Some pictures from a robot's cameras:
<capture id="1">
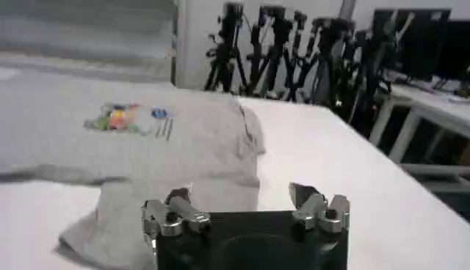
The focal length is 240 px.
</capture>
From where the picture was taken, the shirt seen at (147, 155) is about 36.2 cm away.
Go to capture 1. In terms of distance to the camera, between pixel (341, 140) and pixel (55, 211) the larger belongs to pixel (341, 140).
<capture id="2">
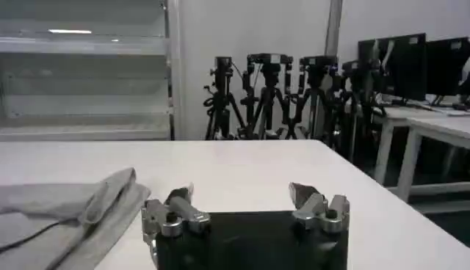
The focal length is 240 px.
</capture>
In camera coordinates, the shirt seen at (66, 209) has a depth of 36.5 cm.
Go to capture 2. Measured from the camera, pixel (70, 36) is 129.7 cm away.
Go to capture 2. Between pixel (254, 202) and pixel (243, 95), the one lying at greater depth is pixel (243, 95).
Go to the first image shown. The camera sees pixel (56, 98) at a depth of 50.6 cm.
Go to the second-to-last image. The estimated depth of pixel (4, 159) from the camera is 30.2 cm.
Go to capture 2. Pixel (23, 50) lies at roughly 97.7 cm from the camera.
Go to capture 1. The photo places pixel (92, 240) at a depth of 22.2 cm.
